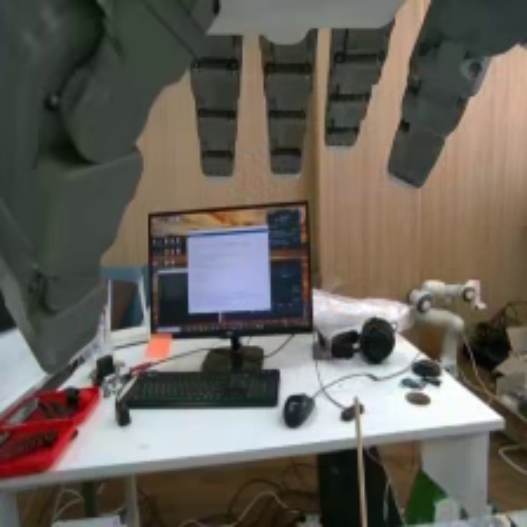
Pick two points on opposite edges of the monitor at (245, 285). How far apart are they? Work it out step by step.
Real span ~ 51.6 cm
Opposite edges: (152, 289), (310, 283)
Span in pixels = sqrt((310 - 152)**2 + (289 - 283)**2) = 158 px
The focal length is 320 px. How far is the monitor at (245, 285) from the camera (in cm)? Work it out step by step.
Depth = focal length * real span / span in pixels = 320 * 51.6 / 158 = 104.5 cm
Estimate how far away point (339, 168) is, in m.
2.49
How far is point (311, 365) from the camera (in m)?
1.03
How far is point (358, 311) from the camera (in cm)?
111.3
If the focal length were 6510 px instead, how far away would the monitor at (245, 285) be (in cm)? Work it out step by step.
Depth = focal length * real span / span in pixels = 6510 * 51.6 / 158 = 2126.1 cm
